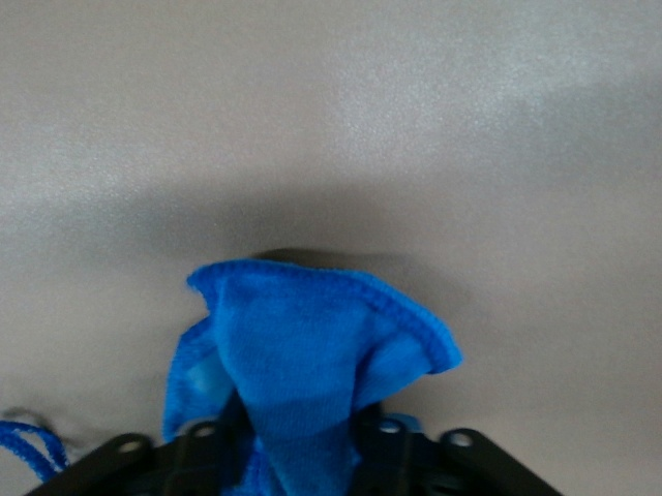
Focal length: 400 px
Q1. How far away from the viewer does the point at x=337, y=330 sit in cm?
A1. It's roughly 11.7 centimetres from the lens.

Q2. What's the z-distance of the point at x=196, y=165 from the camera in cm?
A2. The depth is 13.8 centimetres.

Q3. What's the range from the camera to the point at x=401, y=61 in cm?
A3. The depth is 12.7 centimetres.

